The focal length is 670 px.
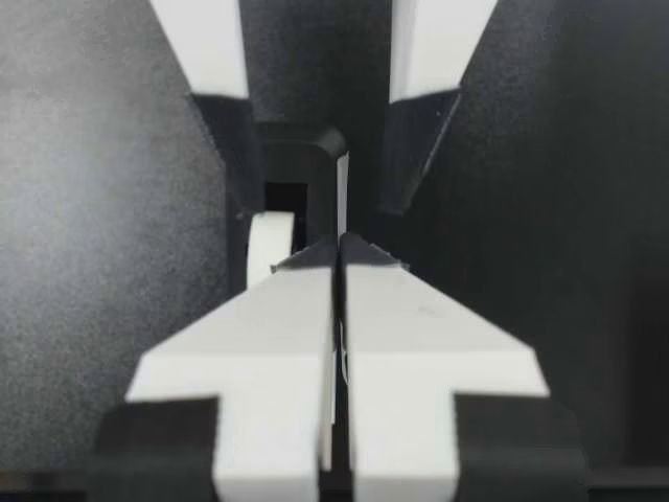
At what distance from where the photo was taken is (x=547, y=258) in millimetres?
366

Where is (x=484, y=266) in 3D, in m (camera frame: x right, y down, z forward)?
(0.084, 0.003, 0.365)

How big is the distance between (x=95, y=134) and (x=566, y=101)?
0.257 metres

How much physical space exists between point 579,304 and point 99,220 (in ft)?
0.875

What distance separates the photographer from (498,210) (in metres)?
0.364

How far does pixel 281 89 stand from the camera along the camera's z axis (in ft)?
1.187

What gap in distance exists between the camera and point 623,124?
36.4cm

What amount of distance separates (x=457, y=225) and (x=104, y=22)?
221 millimetres

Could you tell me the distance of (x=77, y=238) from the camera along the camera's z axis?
36.3 cm

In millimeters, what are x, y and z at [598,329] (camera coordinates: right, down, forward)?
(147, 38, 367)

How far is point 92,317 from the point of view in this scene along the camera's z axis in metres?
0.367

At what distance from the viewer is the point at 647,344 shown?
1.205 feet

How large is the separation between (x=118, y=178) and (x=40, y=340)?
3.96 inches

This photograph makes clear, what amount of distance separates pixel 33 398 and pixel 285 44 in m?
0.242

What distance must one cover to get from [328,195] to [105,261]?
0.445 feet

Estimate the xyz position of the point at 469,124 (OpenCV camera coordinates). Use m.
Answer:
(0.076, -0.074, 0.364)

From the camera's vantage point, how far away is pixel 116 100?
0.361 metres

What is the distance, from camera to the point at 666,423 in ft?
1.212
